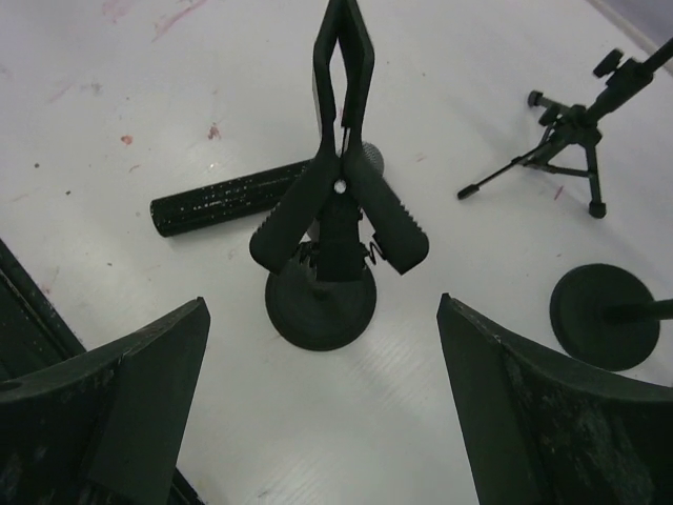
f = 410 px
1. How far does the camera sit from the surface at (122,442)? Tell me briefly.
The depth of the surface at (122,442) is 90 millimeters.
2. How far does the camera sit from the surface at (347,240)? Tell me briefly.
The depth of the surface at (347,240) is 124 millimeters.
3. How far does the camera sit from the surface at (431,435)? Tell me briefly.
The depth of the surface at (431,435) is 392 millimeters.
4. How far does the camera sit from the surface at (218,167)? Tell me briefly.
The depth of the surface at (218,167) is 441 millimeters.
